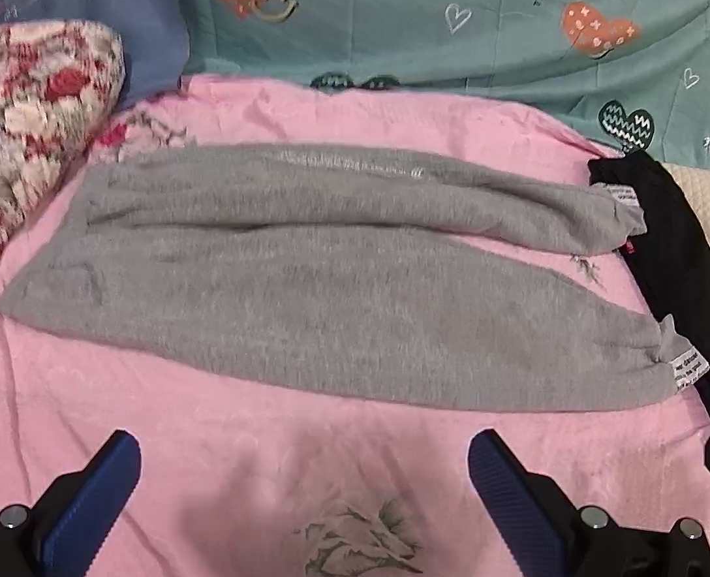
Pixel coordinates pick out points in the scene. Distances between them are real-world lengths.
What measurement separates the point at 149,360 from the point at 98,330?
0.05 m

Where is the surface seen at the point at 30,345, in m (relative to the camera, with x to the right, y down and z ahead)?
(-0.274, 0.044, 0.254)

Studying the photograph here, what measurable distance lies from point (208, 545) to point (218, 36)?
719 mm

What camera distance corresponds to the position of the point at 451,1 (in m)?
0.50

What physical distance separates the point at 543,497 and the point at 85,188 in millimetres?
453

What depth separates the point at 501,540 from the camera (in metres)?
0.21

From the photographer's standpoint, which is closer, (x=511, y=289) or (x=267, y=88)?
(x=511, y=289)

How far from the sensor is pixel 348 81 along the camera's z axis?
59.2 cm

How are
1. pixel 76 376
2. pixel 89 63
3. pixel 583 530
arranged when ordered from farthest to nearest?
pixel 89 63 > pixel 76 376 > pixel 583 530

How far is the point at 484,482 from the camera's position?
0.325 ft

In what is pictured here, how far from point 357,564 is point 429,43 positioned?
0.68 meters

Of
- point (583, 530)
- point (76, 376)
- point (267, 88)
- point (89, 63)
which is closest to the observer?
point (583, 530)

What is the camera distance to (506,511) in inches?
3.31

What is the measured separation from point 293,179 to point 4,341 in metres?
0.32

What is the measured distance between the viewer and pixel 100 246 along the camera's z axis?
0.31 metres

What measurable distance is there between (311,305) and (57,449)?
226 mm

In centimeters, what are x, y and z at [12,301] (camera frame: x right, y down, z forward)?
(-29.7, 0.5, 25.4)

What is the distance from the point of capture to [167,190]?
1.155ft

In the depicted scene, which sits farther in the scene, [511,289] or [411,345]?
[511,289]

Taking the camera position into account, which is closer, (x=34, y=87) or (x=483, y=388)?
(x=483, y=388)

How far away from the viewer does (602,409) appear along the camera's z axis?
0.942 feet

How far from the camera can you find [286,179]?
0.39 meters

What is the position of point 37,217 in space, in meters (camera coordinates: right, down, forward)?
(-0.376, -0.096, 0.363)
